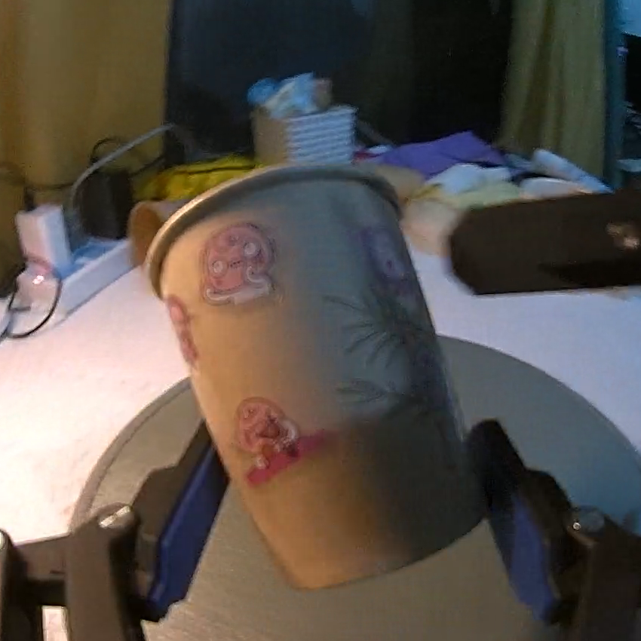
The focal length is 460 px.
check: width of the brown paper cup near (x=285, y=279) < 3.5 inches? yep
